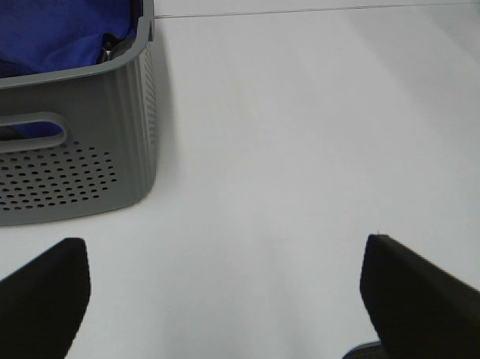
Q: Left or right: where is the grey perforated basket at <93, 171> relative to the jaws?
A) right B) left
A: B)
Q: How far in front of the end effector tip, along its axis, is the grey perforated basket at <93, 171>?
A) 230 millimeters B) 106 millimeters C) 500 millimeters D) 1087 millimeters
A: A)
